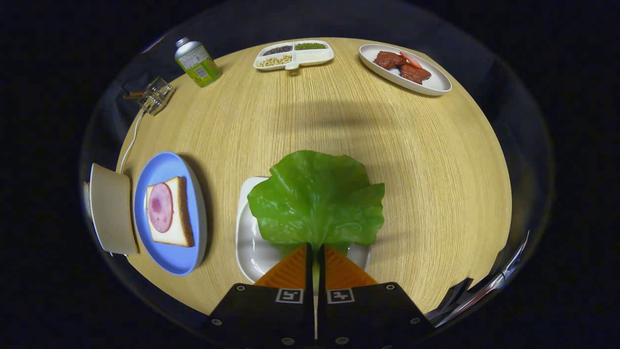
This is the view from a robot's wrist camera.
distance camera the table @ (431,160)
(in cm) 16.7
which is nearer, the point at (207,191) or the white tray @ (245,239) white tray @ (245,239)
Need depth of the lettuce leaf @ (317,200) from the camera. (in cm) 14.3
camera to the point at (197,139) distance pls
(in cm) 21.4
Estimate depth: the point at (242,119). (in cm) 21.4
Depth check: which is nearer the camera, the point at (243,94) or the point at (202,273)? point at (202,273)
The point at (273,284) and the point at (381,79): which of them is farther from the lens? point at (381,79)
